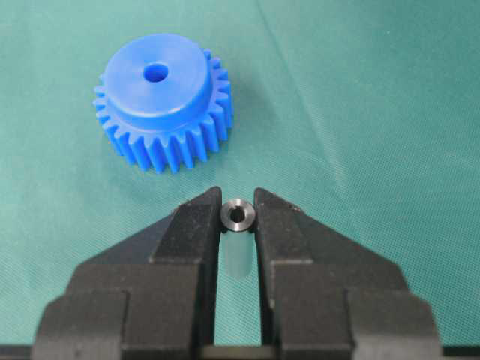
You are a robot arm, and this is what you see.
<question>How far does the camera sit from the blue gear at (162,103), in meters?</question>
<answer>About 0.256 meters</answer>
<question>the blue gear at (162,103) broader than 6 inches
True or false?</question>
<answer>False</answer>
